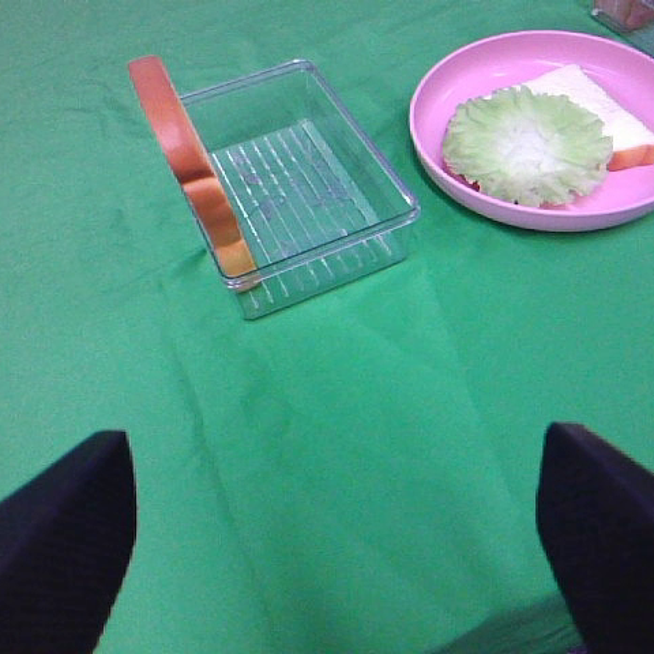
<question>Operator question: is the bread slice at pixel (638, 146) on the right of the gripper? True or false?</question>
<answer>true</answer>
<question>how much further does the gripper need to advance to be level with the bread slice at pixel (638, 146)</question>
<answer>38.5 centimetres</answer>
